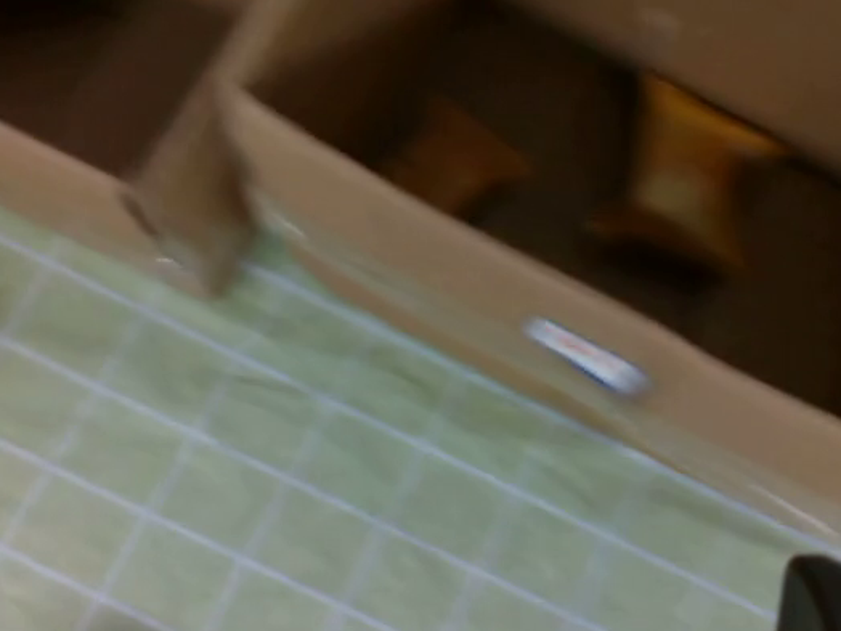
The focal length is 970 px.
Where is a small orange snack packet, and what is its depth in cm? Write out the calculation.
Pixel: (690, 153)
Opposite edges: (663, 249), (713, 109)
Apparent size = √((713 − 663)² + (249 − 109)²) = 149 px
Real size ≈ 7.2 cm
Distance = focal length × real size ÷ apparent size = 970 × 7.2 ÷ 149 = 46.9 cm
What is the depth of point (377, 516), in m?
0.449
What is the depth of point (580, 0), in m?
0.452
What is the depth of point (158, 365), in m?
0.452
